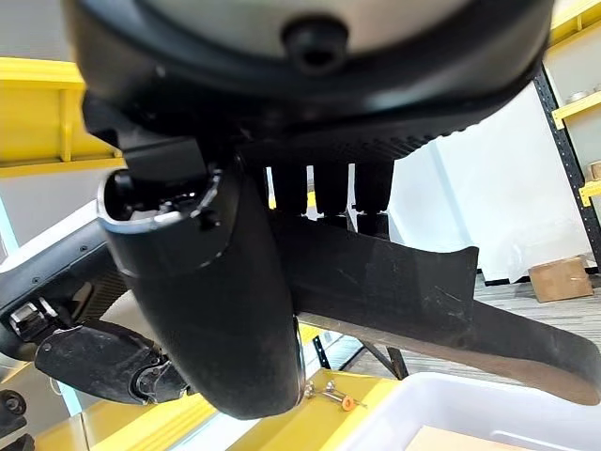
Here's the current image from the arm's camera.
Depth of the spot at pixel 531,380 from the viewer, in meters? No need to be exact. Digits only. 0.10
What distance is the spot at pixel 417,349 from the camera at, in meters? No need to be exact. Digits only. 0.09
In this image, is the spot at pixel 285,229 over 0.1 m away from the camera? nope
Guess how far the spot at pixel 57,427 is from the lens. Report lengths in meters. No need to be exact. Digits only. 0.71
How far does the camera sit from the spot at pixel 191,376, in meters? No need to be exact. Digits only. 0.07
Depth to the spot at pixel 279,218, please. Report lengths in meters. No need to be exact. Digits only. 0.08
